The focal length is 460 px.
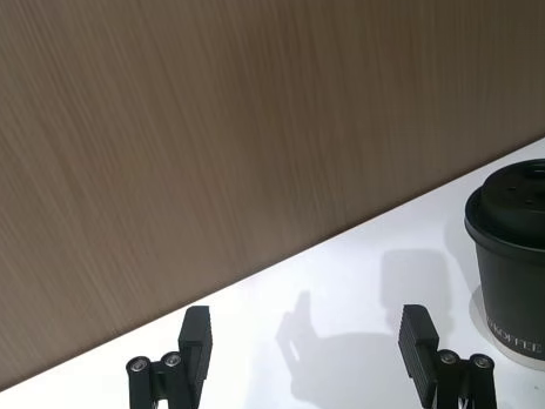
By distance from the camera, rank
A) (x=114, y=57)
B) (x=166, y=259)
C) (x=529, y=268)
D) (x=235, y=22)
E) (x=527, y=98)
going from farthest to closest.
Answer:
(x=527, y=98)
(x=166, y=259)
(x=235, y=22)
(x=114, y=57)
(x=529, y=268)

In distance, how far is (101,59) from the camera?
309 mm

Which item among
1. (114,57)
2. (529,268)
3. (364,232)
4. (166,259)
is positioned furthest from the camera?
(364,232)

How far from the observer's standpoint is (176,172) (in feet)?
1.170

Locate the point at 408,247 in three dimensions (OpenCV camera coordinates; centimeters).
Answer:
(11.5, 3.6, 38.6)

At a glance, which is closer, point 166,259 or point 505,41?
point 166,259

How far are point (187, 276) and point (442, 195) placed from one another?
259mm

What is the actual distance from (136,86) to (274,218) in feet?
0.518

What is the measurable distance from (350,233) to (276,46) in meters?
0.182

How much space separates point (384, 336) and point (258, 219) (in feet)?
0.502

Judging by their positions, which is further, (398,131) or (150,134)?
(398,131)

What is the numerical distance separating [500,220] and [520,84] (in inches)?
13.14

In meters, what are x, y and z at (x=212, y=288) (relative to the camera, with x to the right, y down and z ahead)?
(-0.053, 0.074, 0.406)

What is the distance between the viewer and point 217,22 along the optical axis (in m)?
0.333

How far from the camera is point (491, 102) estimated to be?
0.476m

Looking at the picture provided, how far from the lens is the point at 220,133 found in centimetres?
36.1

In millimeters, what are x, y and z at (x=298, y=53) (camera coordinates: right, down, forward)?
(21, -118, 367)

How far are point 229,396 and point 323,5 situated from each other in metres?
0.293

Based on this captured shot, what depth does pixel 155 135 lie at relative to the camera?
340 mm

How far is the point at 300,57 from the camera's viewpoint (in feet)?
1.209

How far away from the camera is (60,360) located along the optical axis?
1.213 ft

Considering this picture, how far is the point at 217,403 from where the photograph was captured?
0.924ft

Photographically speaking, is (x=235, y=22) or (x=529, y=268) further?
(x=235, y=22)
